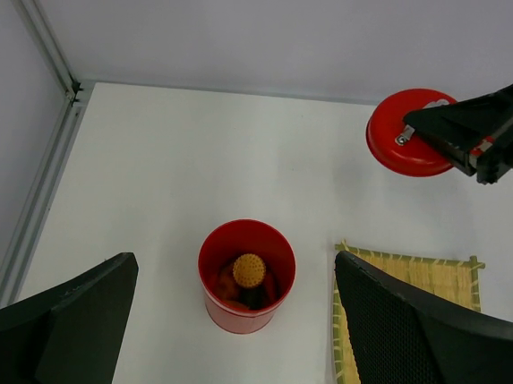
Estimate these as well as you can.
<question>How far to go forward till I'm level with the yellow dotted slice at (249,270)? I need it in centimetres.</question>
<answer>about 16.7 centimetres</answer>
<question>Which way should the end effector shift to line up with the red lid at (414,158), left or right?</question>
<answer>right</answer>
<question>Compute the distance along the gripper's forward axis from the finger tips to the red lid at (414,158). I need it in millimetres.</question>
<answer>about 200 millimetres</answer>
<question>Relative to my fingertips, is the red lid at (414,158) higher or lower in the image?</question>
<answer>higher</answer>
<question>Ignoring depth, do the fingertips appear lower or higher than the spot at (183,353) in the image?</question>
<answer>higher</answer>
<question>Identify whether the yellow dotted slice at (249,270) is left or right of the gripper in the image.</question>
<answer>right</answer>
